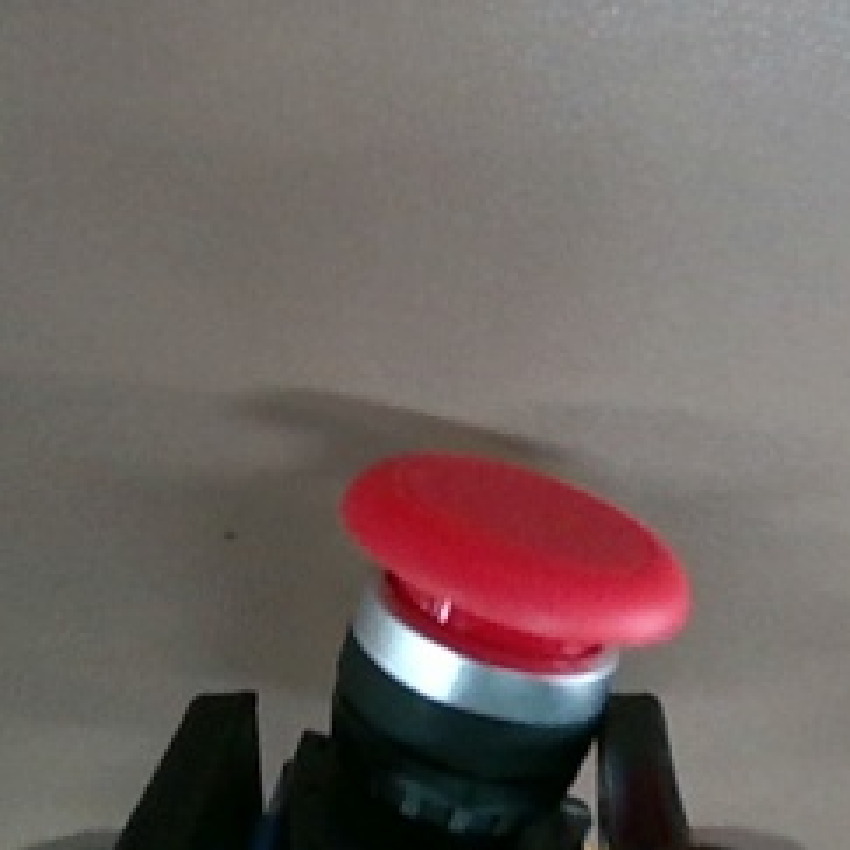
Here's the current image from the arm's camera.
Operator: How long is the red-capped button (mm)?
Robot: 39 mm.
